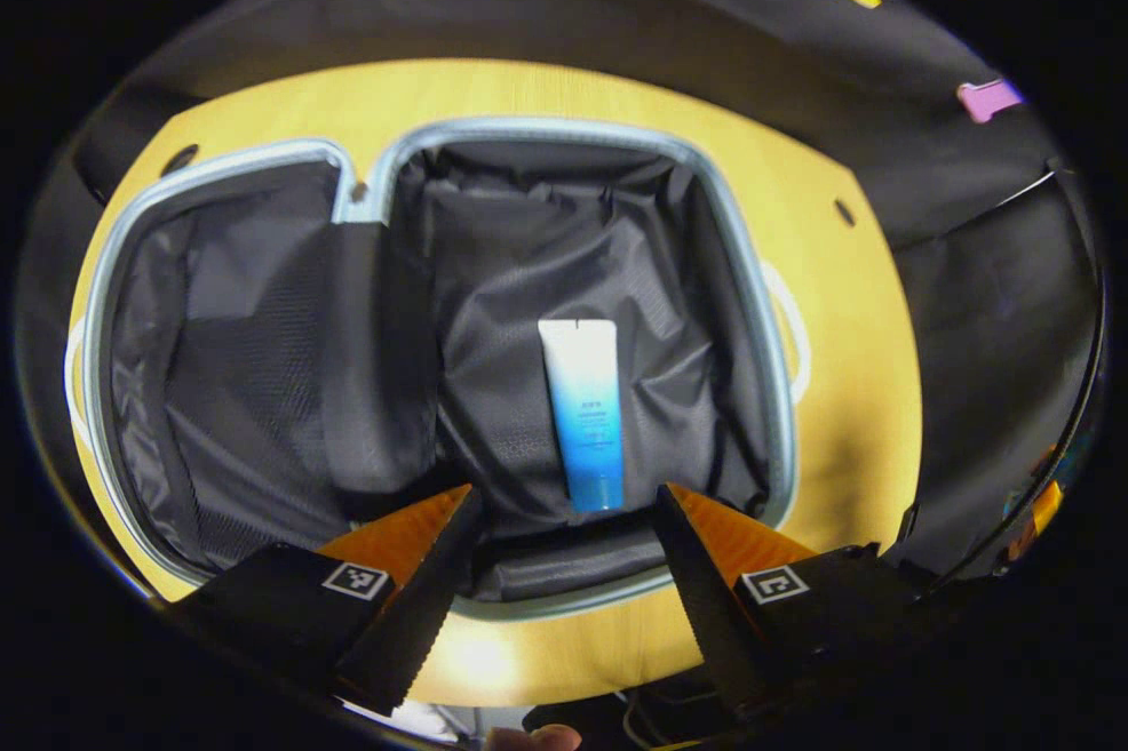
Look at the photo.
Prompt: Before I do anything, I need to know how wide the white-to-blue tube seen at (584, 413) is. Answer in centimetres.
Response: Around 3.9cm

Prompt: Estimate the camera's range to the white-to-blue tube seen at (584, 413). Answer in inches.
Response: Around 7.9in

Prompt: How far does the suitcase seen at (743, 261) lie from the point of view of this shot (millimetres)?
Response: Around 195mm

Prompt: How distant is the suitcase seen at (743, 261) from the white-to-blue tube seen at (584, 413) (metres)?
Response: Around 0.138m

